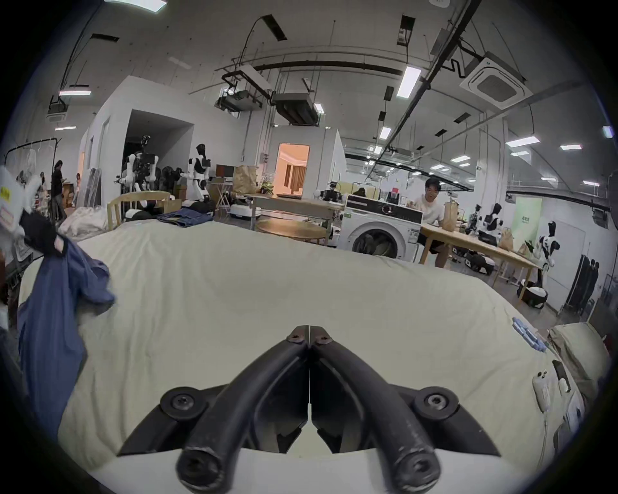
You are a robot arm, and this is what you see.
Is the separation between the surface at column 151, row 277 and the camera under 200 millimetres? No.
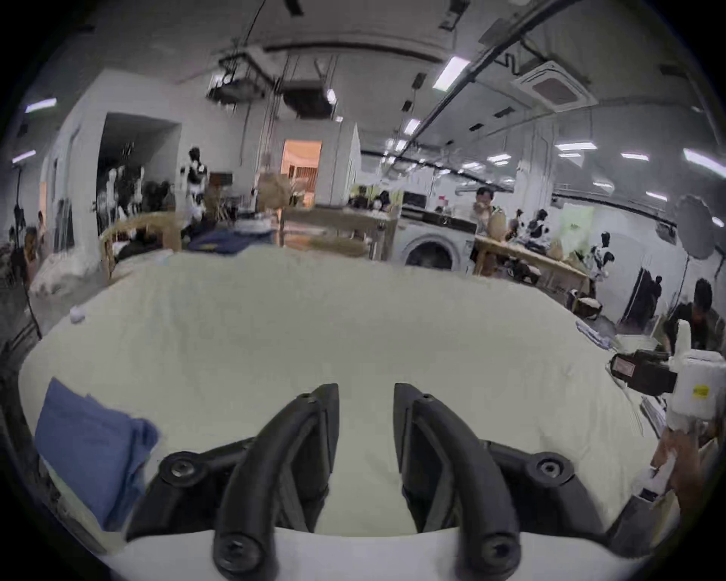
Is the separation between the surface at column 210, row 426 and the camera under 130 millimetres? No.
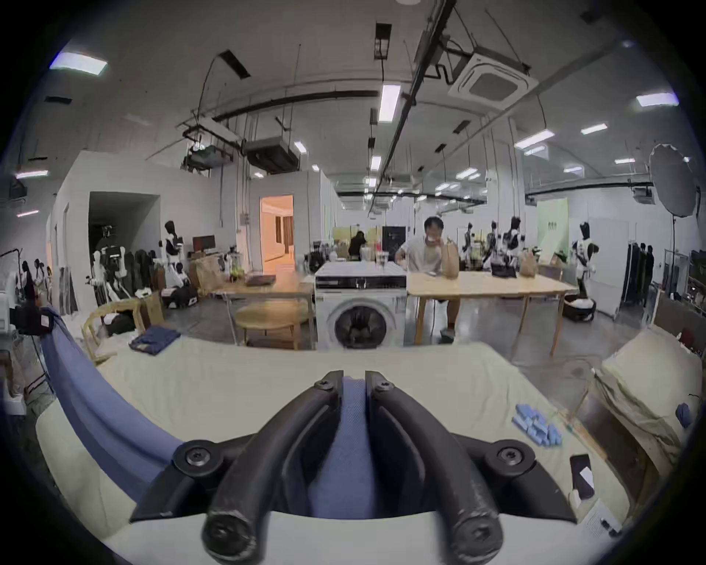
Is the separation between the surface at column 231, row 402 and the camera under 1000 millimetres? Yes.
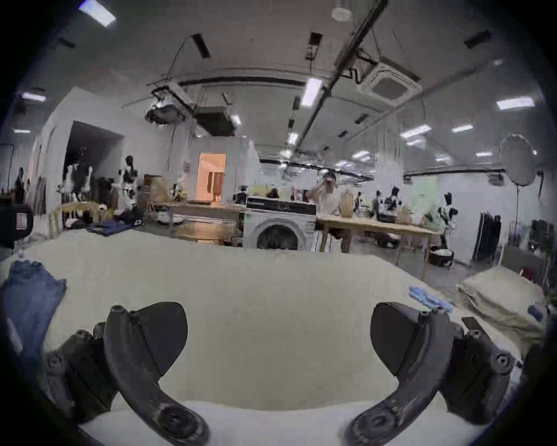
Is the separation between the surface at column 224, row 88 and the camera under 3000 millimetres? No.
